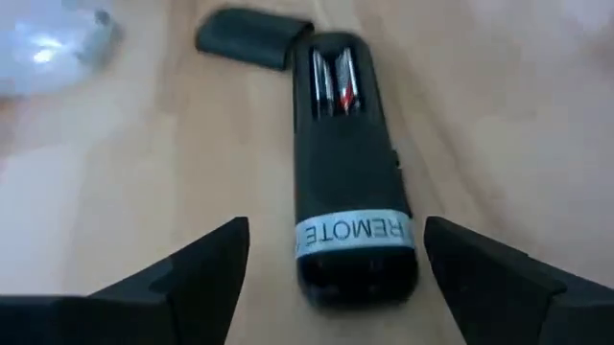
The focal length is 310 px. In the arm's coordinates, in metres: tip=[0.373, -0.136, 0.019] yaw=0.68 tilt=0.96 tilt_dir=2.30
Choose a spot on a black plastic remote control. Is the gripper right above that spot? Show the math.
Black plastic remote control: pixel (352, 182)
Spot straight below the gripper: (338, 230)
Offset right in the image ≈ 0.005 m
Offset up in the image ≈ 0.014 m
Image right, in the arm's axes = (cos(yaw), sin(yaw)) = (cos(0.68), sin(0.68)) = (0.778, 0.629)
Image up, in the arm's axes = (-sin(yaw), cos(yaw)) = (-0.629, 0.778)
Move = offset right * image right + offset up * image up = 0.005 * (0.778, 0.629) + 0.014 * (-0.629, 0.778) = (-0.005, 0.014) m
Goal = tip + move = (0.373, -0.136) + (-0.005, 0.014) = (0.368, -0.122) m
Distance to move = sqrt((-0.005)^2 + 0.014^2) = 0.015 m
Lined up (within 0.02 m)? 0.015 < 0.02, so yes
